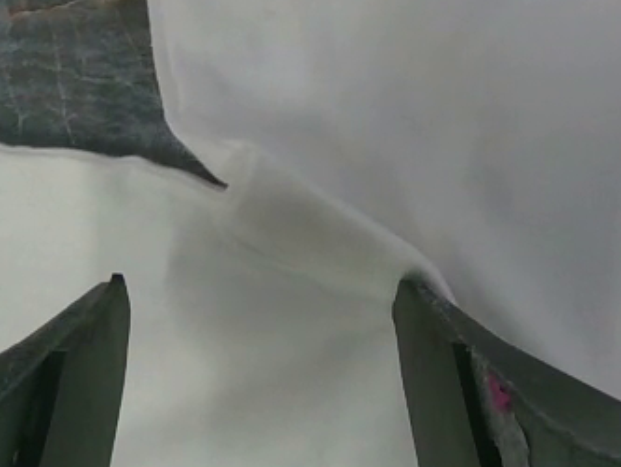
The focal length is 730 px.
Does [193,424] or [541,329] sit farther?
[193,424]

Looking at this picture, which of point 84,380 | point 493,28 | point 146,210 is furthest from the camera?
point 146,210

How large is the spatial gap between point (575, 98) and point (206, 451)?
0.370ft

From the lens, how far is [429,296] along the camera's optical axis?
13.4 centimetres

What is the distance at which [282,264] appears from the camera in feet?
0.53

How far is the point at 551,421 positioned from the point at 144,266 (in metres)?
0.11

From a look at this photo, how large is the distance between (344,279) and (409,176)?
2.6 cm

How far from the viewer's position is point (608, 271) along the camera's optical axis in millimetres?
148

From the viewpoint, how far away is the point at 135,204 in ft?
0.55

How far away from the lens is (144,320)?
170 mm

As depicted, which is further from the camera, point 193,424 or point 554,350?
point 193,424

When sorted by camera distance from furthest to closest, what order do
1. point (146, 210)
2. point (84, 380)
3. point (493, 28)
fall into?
point (146, 210) > point (493, 28) > point (84, 380)

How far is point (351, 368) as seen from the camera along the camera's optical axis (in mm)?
162

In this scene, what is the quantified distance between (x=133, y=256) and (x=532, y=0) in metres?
0.10

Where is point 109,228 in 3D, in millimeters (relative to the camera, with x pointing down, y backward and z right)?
(-1, -170, -47)

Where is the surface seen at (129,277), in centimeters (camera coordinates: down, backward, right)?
(1.0, -17.0, -4.3)

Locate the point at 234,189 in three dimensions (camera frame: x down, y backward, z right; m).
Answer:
(-0.010, -0.157, -0.017)

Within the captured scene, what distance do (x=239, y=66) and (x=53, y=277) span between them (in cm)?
7.0

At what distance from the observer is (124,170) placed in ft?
0.55

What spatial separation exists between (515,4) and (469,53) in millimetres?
13

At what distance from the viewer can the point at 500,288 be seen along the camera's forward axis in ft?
0.50

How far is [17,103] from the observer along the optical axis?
0.557 ft
